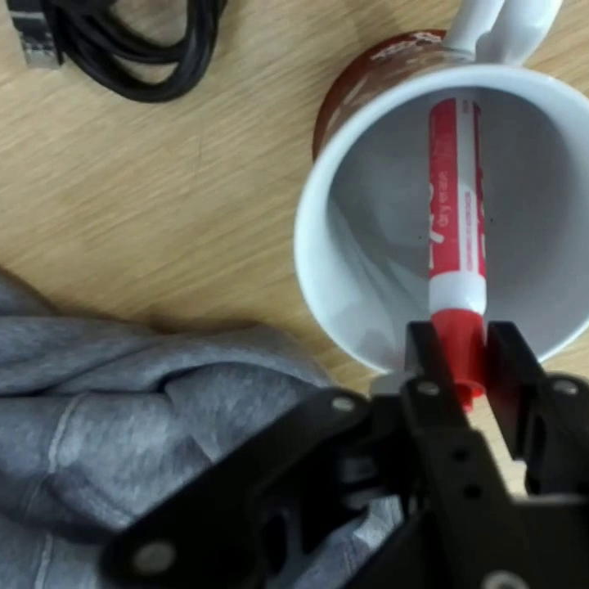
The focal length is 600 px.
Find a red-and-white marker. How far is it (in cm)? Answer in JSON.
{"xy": [456, 199], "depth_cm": 17.4}
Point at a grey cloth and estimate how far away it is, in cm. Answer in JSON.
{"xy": [24, 420], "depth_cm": 22.4}
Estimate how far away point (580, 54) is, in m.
0.220
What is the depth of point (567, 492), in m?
0.105
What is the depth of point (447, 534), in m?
0.078
